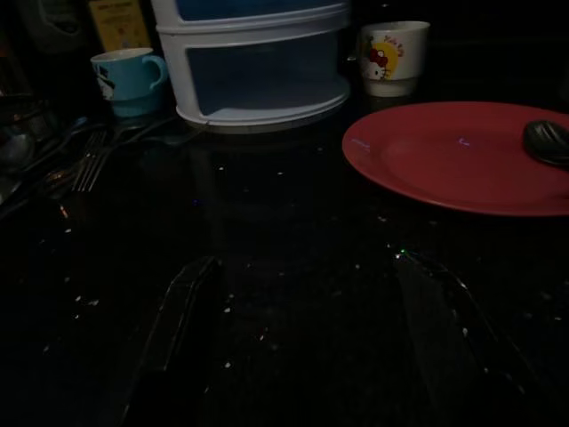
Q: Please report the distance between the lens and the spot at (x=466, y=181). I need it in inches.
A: Its depth is about 11.4 inches.
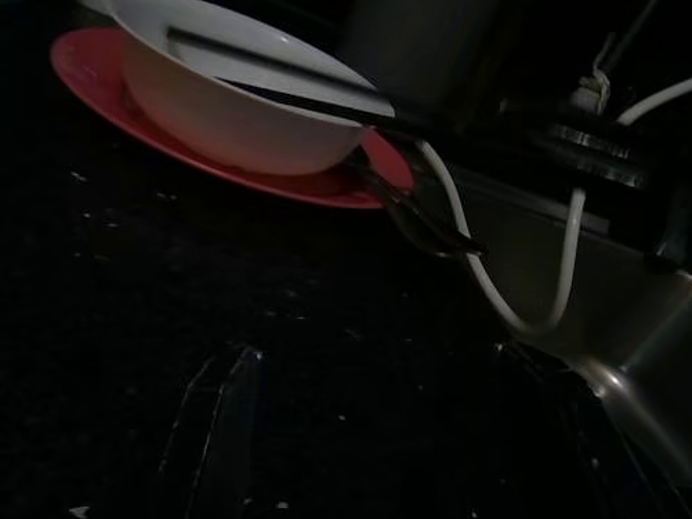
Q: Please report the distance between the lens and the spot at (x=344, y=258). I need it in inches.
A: Its depth is about 10.8 inches.
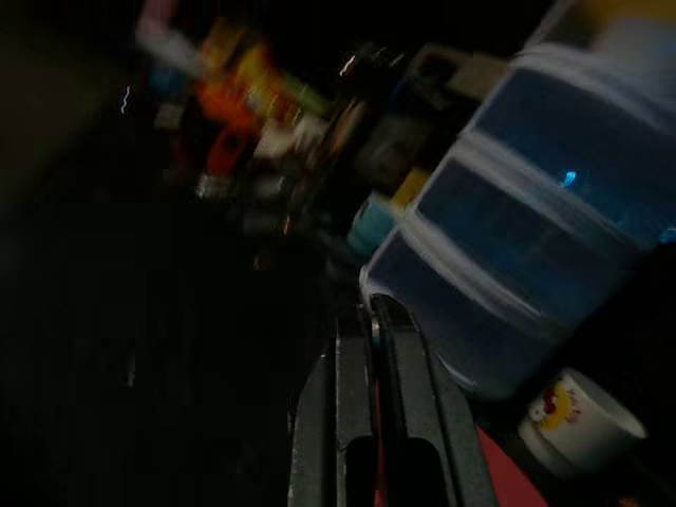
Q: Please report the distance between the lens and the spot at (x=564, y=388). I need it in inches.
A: Its depth is about 16.4 inches.
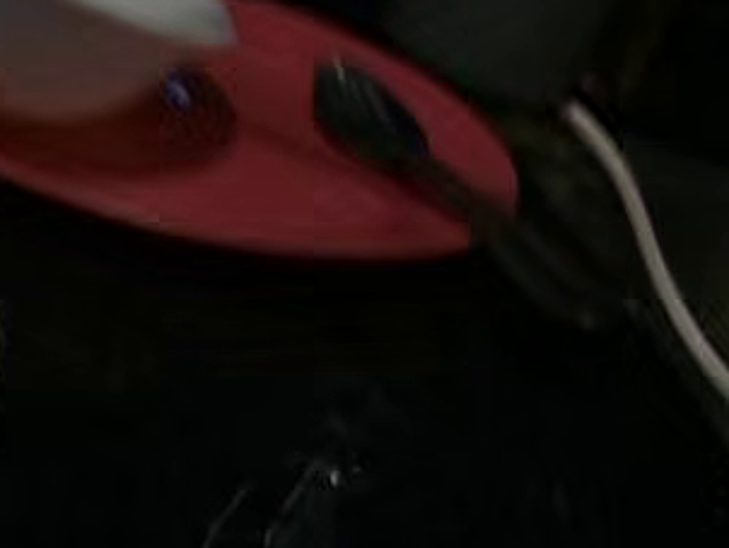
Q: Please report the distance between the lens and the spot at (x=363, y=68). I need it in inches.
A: Its depth is about 15.7 inches.
